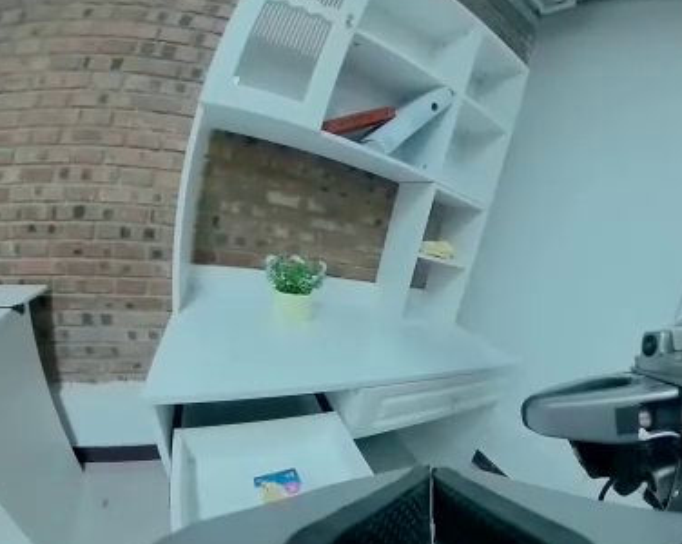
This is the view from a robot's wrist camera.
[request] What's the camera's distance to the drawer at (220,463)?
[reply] Approx. 19.7 inches.
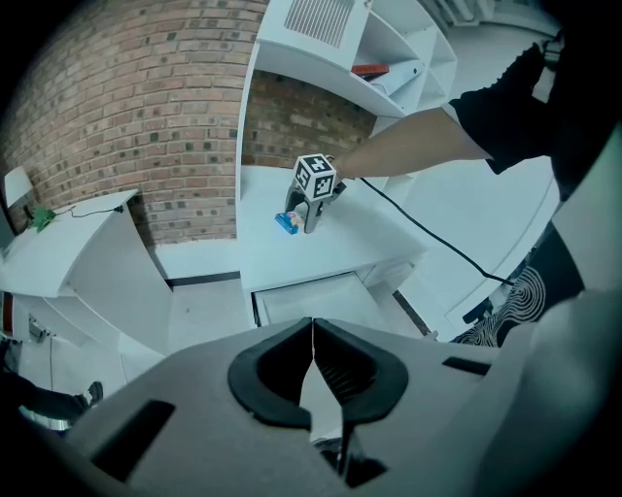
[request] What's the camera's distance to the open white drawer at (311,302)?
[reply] Approx. 19.0 inches.
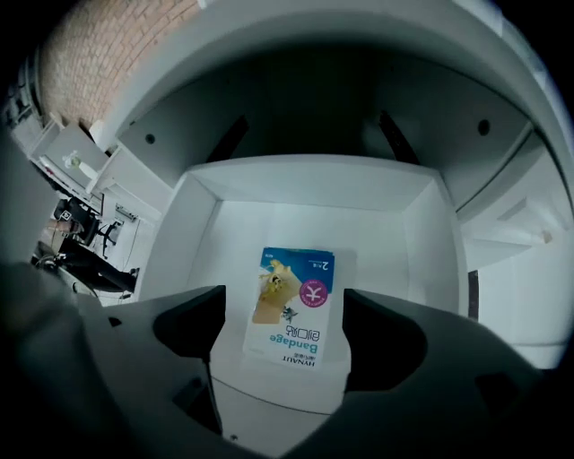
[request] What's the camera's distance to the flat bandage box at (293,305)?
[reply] Approx. 5.6 inches.
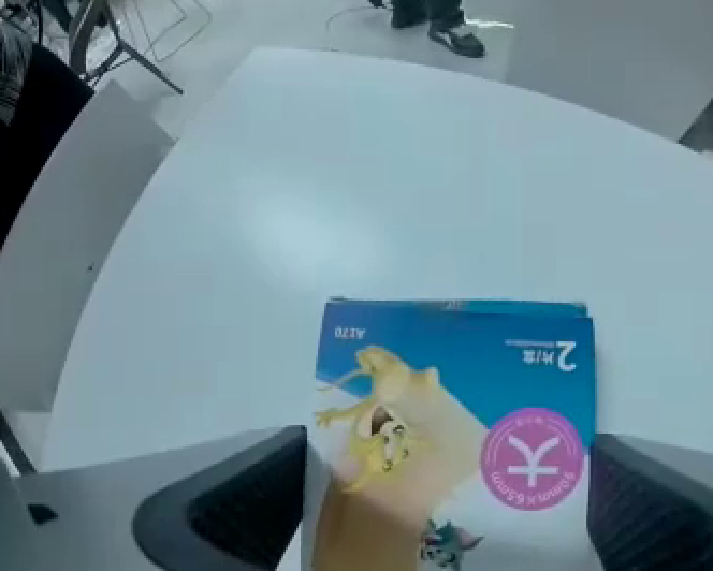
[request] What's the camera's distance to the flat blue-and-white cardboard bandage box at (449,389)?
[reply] Approx. 3.3 inches.
